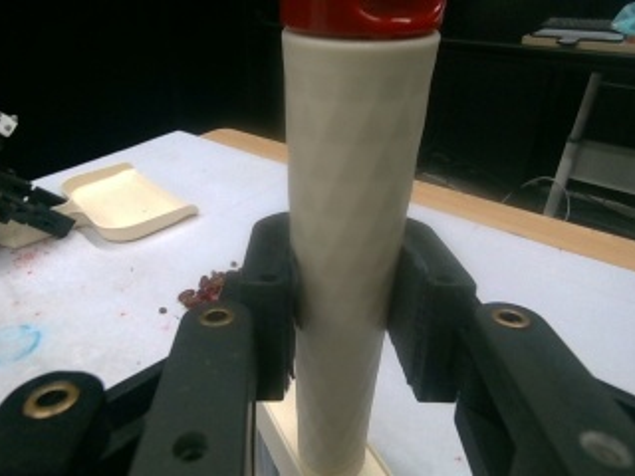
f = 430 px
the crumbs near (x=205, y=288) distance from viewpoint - 372mm.
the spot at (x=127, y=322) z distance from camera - 337mm.
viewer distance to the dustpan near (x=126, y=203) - 505mm.
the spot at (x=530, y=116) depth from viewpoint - 1629mm.
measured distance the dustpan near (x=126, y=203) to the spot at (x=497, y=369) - 513mm.
